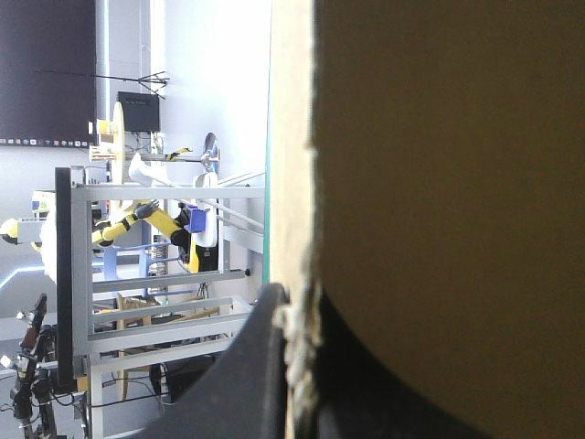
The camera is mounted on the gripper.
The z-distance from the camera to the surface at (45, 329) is 202cm.
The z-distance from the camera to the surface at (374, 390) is 7cm.
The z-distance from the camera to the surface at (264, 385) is 7cm.
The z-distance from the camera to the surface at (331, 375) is 7cm.
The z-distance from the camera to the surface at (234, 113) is 307cm.
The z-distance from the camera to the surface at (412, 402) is 7cm.
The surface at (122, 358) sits 182cm from the camera.
